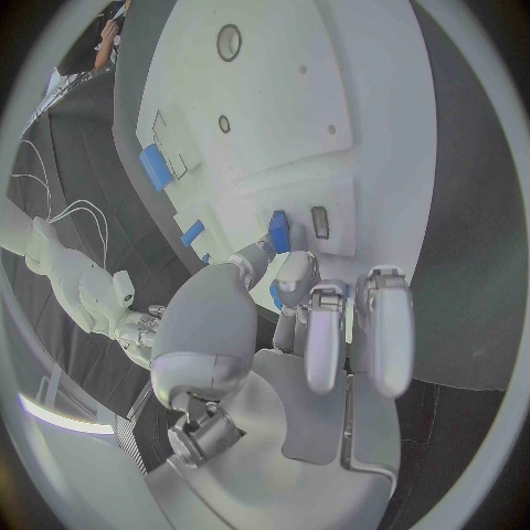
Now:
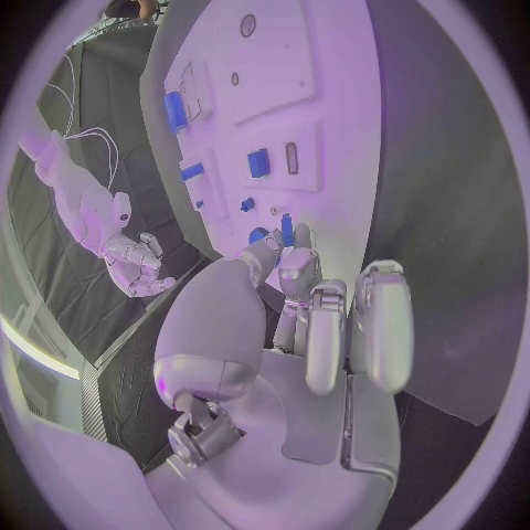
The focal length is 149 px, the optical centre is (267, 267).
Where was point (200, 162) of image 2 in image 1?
[198, 220]
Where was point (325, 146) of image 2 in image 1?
[362, 206]
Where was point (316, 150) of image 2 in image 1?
[353, 215]
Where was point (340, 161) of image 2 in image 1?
[381, 223]
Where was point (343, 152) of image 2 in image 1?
[385, 213]
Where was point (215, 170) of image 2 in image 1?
[219, 227]
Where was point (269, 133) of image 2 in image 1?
[287, 192]
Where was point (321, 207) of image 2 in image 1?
[356, 265]
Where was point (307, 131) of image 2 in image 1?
[341, 193]
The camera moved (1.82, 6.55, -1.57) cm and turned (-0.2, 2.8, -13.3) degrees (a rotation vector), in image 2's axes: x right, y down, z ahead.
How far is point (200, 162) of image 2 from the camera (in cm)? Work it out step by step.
Same point in image 1: (198, 220)
Lens distortion: too large to triangulate
Estimated depth ~ 22.3 cm
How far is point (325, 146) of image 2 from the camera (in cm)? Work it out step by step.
Same point in image 1: (362, 206)
Lens distortion: too large to triangulate
Estimated depth ~ 10.8 cm
